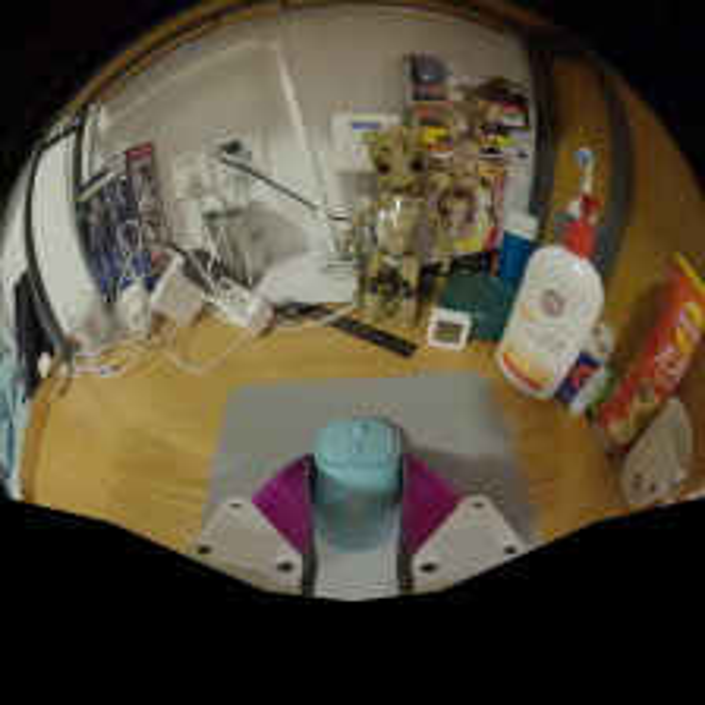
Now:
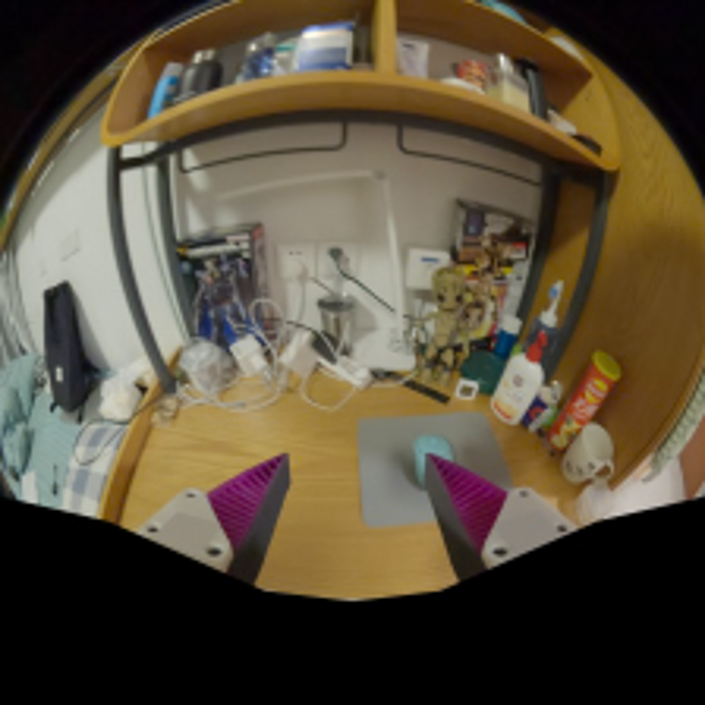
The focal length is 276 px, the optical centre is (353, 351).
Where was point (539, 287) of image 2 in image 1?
[556, 179]
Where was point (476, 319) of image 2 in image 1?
[463, 219]
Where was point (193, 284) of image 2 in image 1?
[86, 232]
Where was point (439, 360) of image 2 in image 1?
[393, 278]
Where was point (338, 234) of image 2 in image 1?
[236, 128]
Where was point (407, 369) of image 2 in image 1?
[342, 301]
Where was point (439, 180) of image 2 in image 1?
[372, 44]
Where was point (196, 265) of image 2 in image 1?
[87, 209]
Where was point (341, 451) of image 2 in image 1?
[191, 445]
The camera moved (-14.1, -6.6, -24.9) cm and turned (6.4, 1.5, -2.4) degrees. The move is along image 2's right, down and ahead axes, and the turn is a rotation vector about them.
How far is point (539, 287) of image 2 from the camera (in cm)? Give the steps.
Match in image 1: (556, 179)
Lens distortion: too large to triangulate
Estimated depth ≈ 56.7 cm
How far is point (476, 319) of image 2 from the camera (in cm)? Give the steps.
Match in image 1: (463, 219)
Lens distortion: too large to triangulate
Estimated depth ≈ 61.0 cm
